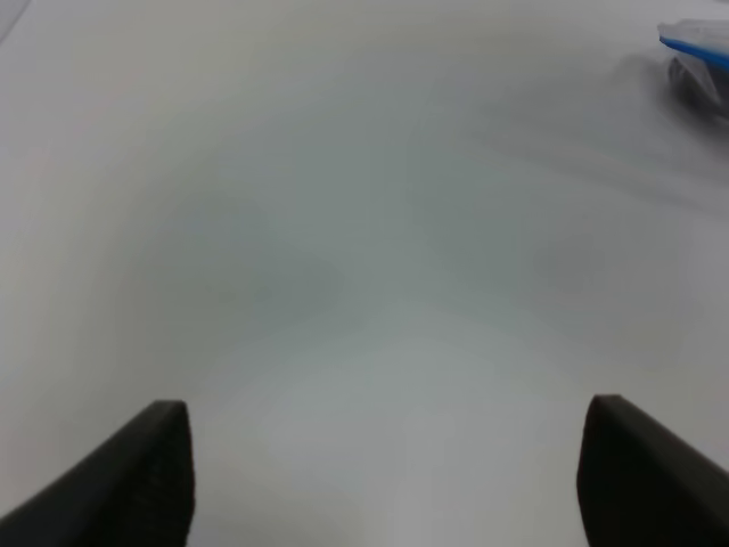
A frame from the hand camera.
Which is the more faraway one, the spot at (483, 239) or the spot at (636, 399)?
The spot at (483, 239).
Is the spot at (522, 101) in front of the spot at (52, 513), as seen from the camera?
Nope.
Find the distance between the spot at (116, 456) and the camera. Report lengths in inches.
4.0 in.
What's the camera depth reading for the spot at (293, 529)? Report lengths in inches.
13.1 in.
What's the depth to the spot at (425, 172)? Report lengths in inches.
18.7 in.
Calculate the distance from the spot at (522, 101) to the spot at (52, 513). Report lengths in inches.
19.7 in.
